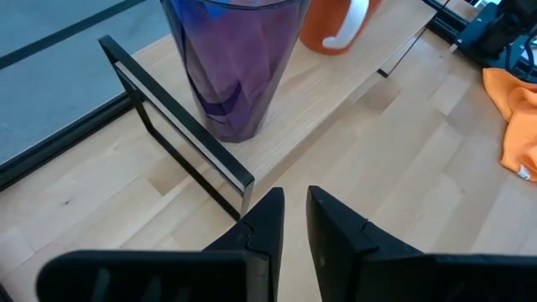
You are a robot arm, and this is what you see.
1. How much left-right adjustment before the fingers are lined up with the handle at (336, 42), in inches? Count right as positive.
+2.5
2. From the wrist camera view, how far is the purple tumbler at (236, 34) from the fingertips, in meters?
0.092
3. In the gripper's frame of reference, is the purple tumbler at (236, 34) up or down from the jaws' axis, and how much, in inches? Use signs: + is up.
+2.6
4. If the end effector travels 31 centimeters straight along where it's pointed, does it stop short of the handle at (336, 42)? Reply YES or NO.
NO
